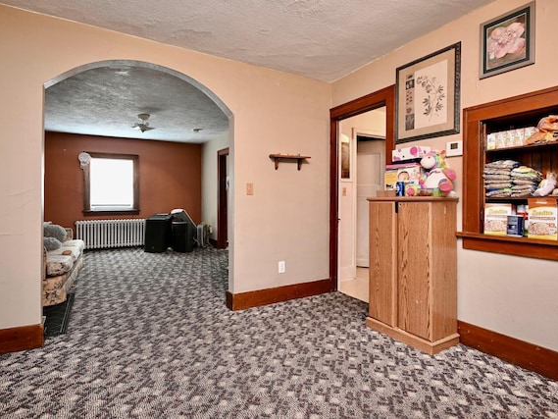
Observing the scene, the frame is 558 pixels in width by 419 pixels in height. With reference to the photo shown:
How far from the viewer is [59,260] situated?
3449 mm

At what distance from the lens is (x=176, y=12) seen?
229cm

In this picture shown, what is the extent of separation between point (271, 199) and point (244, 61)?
1.42 metres

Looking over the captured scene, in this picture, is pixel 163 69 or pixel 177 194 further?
pixel 177 194

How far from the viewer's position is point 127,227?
697 cm

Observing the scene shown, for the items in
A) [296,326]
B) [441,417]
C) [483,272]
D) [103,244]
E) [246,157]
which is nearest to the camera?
[441,417]

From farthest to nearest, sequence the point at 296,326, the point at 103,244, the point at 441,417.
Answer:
the point at 103,244 → the point at 296,326 → the point at 441,417

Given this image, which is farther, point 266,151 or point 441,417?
point 266,151

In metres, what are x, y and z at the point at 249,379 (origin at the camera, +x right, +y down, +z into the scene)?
(-0.18, 1.03, 1.91)

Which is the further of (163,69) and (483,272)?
(163,69)

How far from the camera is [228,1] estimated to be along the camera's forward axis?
216cm

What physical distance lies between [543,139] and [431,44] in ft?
3.87

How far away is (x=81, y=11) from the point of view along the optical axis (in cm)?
229

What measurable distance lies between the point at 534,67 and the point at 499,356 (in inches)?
75.6

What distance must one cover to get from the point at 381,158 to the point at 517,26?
9.95ft

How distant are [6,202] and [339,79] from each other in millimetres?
3293

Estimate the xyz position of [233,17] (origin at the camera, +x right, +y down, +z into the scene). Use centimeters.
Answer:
(-34, -144, 235)

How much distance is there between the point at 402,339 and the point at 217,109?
13.4 ft

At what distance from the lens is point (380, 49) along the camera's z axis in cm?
288

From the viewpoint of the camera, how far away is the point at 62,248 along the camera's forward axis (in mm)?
4247

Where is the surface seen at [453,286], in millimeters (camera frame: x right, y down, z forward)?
(1327, 581, 2393)

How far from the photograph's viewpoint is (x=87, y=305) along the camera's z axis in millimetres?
3265

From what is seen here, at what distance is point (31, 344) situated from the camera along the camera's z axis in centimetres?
230
